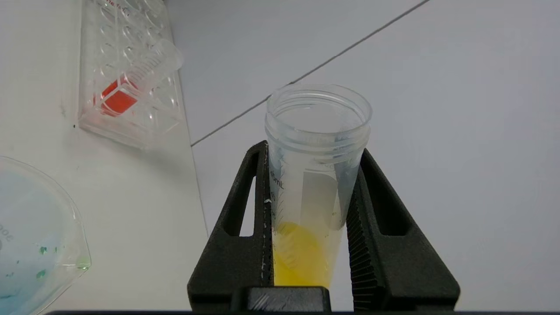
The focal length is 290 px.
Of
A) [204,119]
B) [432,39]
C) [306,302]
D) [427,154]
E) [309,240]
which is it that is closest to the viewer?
[306,302]

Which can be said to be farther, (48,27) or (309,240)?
(48,27)

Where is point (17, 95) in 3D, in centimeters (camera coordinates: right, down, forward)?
(-24.3, -6.1, 26.0)

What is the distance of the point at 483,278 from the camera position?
0.246 metres

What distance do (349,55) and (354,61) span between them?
1.3 centimetres

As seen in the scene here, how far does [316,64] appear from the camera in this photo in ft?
1.286

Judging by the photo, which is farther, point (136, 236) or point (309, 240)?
point (136, 236)

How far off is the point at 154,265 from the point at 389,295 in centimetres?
29.9

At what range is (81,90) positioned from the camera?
12.67 inches

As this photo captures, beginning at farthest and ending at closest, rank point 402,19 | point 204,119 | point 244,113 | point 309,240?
point 204,119 → point 244,113 → point 402,19 → point 309,240

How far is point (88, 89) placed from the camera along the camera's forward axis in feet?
1.079

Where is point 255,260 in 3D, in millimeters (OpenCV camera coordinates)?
(-7, 26, 74)

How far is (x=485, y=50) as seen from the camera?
296mm

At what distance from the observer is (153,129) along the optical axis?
1.190ft

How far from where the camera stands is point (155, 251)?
313mm

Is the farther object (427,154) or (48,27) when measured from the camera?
(48,27)

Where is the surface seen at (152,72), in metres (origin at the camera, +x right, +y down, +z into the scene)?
(-0.138, -0.094, 0.300)

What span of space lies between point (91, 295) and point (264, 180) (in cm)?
22.8

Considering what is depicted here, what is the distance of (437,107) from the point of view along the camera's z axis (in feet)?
0.994

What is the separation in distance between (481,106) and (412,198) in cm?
11.5

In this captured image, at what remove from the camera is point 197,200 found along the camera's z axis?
41.9 cm

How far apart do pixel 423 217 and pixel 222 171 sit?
0.271 m

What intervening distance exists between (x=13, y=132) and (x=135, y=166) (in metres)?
0.119
